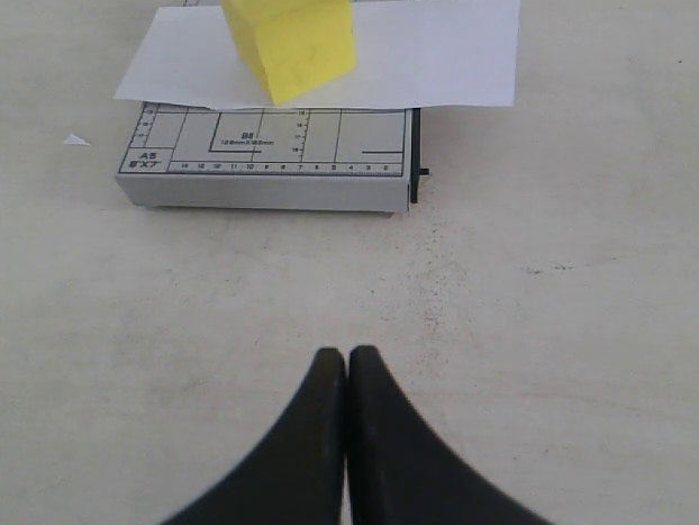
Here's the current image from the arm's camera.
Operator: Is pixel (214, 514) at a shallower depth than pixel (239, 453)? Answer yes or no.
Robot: Yes
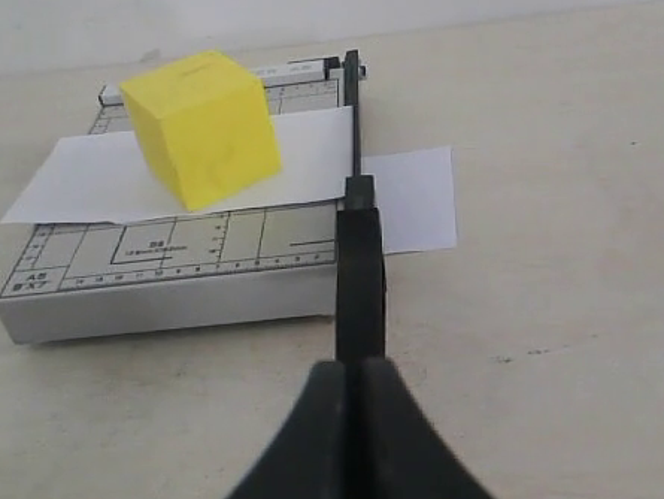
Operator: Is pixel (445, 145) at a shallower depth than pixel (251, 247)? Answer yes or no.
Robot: No
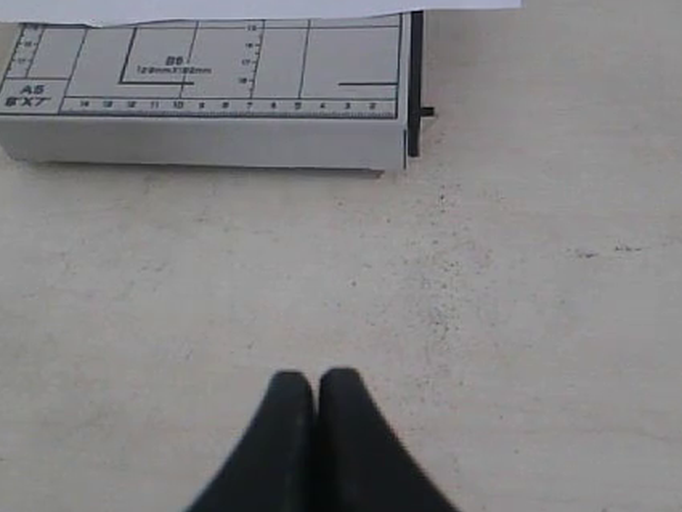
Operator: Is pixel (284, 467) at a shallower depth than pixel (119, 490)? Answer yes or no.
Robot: Yes
